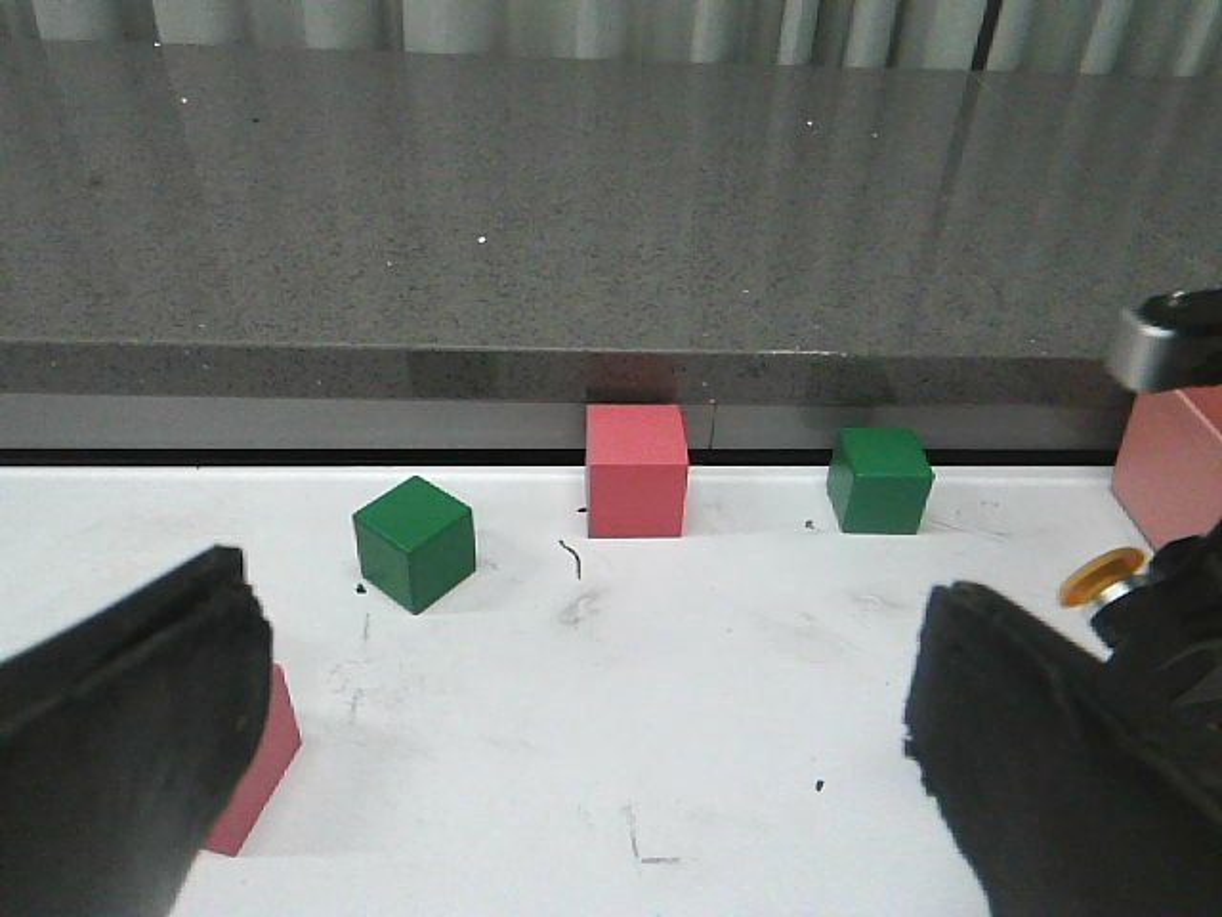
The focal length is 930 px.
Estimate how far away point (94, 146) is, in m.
0.812
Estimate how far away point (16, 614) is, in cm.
51.4
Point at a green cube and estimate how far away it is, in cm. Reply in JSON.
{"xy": [415, 545], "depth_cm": 50.0}
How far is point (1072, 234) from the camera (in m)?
0.745
